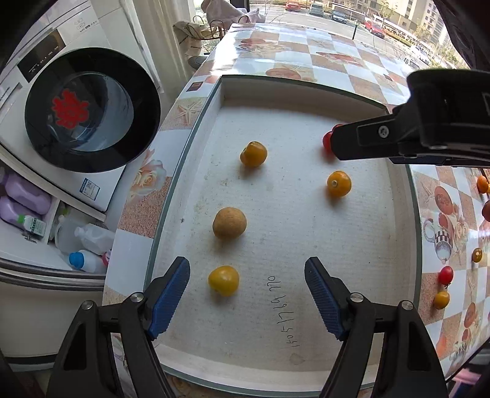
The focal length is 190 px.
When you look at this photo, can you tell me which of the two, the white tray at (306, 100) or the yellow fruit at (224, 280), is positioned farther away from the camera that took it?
the white tray
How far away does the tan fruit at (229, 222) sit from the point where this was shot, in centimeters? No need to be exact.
~13 cm
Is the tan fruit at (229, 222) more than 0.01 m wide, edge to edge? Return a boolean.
true
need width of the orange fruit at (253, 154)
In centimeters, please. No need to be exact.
~2 cm
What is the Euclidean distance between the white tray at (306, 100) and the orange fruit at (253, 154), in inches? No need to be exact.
~4 in
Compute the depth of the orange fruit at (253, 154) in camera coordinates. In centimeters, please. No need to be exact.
~15 cm
